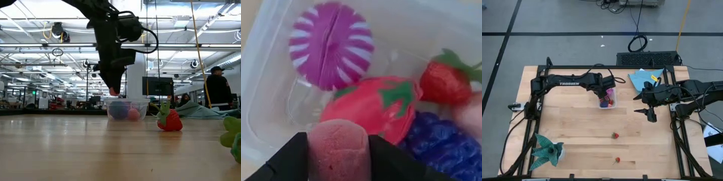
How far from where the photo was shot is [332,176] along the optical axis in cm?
9.1

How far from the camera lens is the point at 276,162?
7.1cm

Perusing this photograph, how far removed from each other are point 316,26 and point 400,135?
0.255ft

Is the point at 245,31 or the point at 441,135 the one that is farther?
the point at 245,31

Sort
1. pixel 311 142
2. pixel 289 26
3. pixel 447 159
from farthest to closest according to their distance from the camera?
1. pixel 289 26
2. pixel 447 159
3. pixel 311 142

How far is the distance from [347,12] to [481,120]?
103 mm

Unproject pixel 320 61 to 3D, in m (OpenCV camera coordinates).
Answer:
(-0.024, -0.017, 0.143)

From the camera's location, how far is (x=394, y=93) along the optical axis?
0.437 ft

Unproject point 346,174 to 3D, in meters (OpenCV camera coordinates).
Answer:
(-0.006, 0.032, 0.091)

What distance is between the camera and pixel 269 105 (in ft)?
0.599

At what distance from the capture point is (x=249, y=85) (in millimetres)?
181

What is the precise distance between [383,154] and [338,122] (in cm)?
2.4

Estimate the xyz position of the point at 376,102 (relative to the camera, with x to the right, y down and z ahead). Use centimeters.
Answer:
(0.8, 0.6, 13.2)

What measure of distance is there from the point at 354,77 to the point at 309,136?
0.057 m

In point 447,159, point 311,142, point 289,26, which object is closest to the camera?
point 311,142

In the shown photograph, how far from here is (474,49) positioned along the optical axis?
0.188 metres

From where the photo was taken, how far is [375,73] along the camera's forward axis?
0.606 ft

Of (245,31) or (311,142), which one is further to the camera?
(245,31)

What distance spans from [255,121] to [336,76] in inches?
3.35

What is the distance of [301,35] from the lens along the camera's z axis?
0.468 feet

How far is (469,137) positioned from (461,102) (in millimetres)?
24

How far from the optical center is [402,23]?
0.186m
